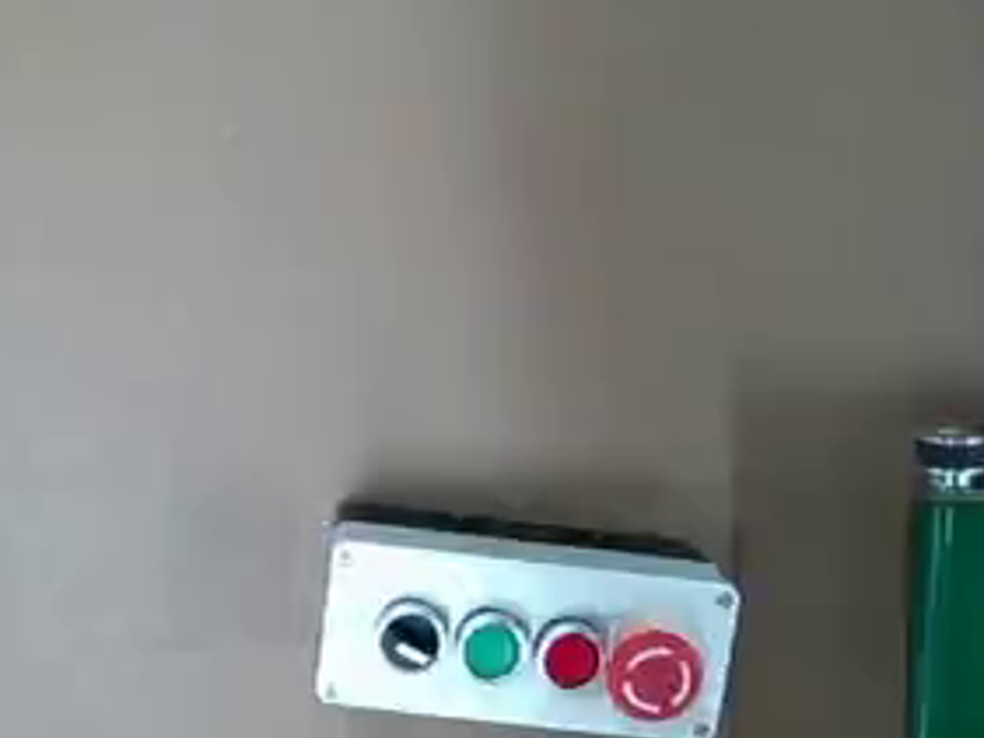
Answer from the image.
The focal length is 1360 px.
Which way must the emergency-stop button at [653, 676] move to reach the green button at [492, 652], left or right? left
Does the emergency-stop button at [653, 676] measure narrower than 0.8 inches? no
